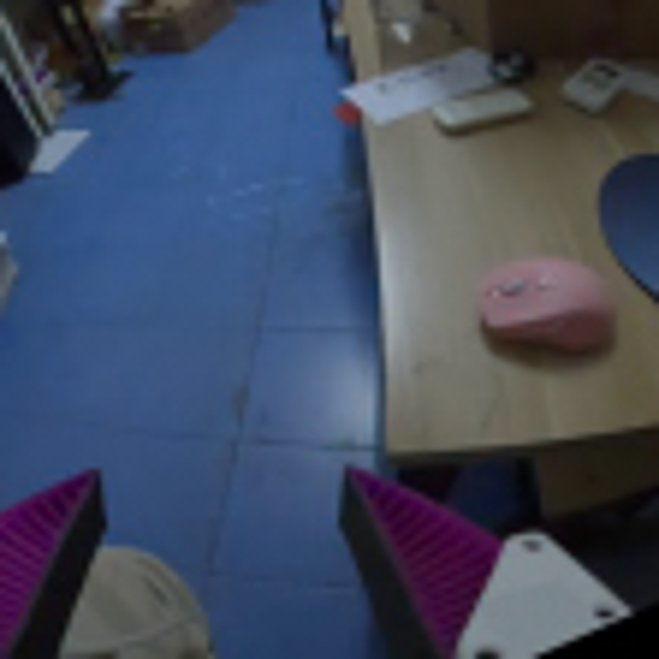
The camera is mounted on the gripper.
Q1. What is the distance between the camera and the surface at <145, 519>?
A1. 1031mm.

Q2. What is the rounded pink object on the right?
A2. It is a computer mouse.

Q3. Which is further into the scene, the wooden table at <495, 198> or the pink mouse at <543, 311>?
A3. The wooden table.

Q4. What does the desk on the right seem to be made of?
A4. The desk seems to be made of light-colored wood.

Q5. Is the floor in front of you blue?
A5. Yes, the floor is blue.

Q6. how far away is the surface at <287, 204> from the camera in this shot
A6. 1568mm.

